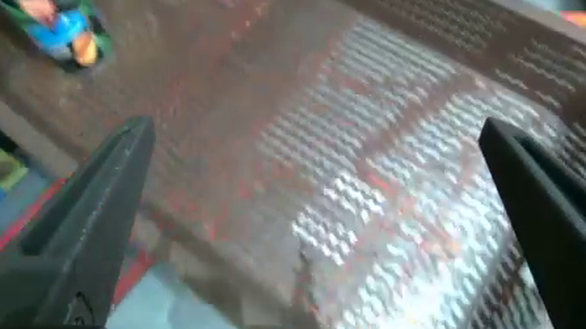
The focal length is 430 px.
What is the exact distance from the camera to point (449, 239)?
0.358 meters

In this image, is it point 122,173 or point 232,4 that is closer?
point 122,173

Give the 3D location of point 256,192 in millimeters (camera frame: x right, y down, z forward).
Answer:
(-33, 23, 377)

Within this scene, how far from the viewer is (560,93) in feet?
1.239

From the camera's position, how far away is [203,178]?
1.253 feet

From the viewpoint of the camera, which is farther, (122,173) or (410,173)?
(410,173)

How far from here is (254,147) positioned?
15.51 inches

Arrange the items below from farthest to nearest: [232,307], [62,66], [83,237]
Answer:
1. [62,66]
2. [232,307]
3. [83,237]

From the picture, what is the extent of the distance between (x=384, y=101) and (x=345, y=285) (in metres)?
0.175

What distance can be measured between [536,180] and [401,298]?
26.8cm

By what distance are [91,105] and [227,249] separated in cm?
19.3

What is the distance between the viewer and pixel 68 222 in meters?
0.080

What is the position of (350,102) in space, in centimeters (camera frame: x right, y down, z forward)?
(5.5, -6.0, 41.0)

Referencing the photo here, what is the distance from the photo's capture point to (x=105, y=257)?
87 millimetres

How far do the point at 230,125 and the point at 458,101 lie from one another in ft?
0.713

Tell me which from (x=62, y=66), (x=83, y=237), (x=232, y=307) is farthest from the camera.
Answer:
(x=62, y=66)

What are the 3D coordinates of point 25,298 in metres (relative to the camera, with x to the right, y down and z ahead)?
(-0.041, 0.020, 0.065)

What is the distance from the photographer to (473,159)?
1.260 feet

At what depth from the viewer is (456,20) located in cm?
39.1

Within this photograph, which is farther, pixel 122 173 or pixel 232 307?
pixel 232 307

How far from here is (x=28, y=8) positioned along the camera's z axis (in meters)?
0.334

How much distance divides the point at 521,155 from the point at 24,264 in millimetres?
104

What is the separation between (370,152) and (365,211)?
56 millimetres
